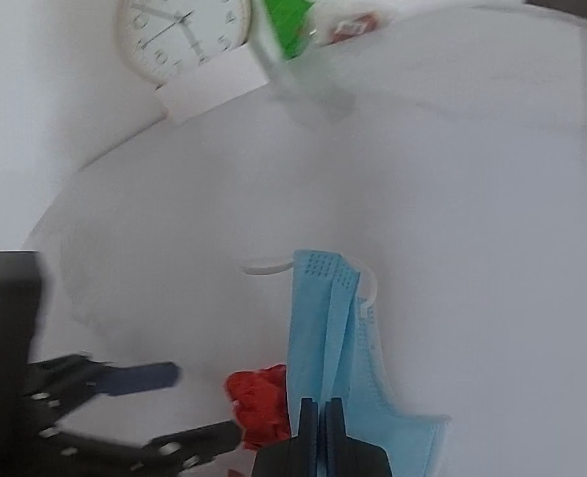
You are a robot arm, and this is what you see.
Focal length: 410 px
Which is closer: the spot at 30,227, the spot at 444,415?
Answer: spot at 444,415
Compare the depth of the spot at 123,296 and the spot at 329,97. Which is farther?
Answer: spot at 329,97
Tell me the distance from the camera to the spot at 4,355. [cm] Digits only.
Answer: 13.0
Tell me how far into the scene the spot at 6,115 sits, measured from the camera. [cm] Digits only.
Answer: 73.3
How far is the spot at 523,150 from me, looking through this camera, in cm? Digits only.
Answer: 34.0
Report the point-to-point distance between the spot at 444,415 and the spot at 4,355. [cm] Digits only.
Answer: 24.2
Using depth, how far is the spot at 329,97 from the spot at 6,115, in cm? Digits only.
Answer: 72.9
